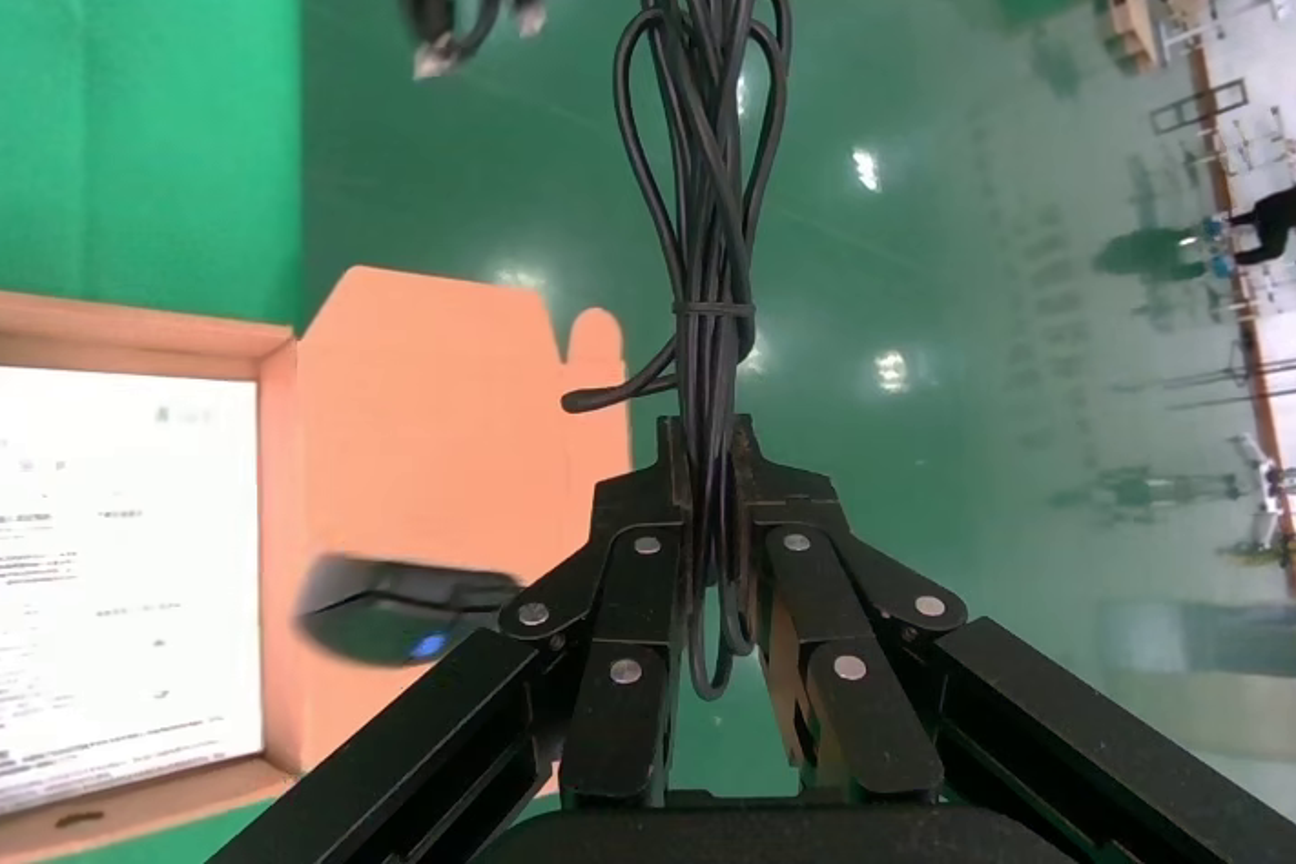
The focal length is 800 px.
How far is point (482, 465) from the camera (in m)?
0.489
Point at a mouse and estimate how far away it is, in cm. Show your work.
Pixel: (390, 613)
Edge pixels: (400, 666), (413, 561)
Size in the image = √((413 - 400)² + (666 - 561)²) = 106 px
Physical size ≈ 5.7 cm
Depth = focal length × physical size / size in the image = 800 × 5.7 / 106 = 43.0 cm
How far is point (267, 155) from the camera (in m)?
0.478
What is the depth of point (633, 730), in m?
0.082
